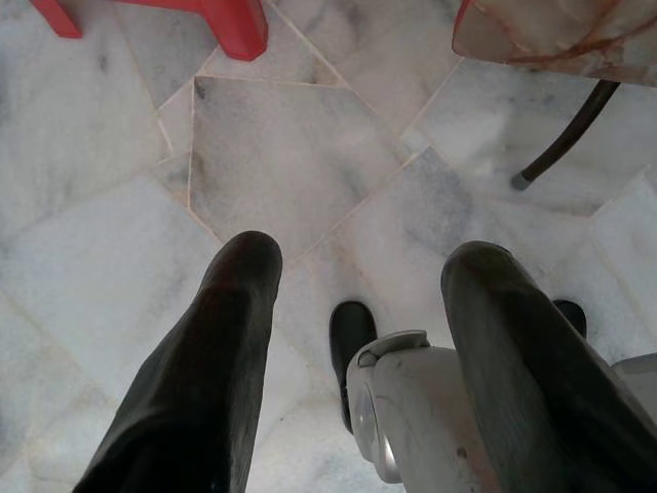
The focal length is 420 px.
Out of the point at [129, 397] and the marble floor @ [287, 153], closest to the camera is the point at [129, 397].
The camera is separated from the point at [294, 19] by 67.3 cm.
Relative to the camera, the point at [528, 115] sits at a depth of 66.4 cm.
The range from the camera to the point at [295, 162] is 66.1 cm.
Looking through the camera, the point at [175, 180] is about 66.1 cm away.
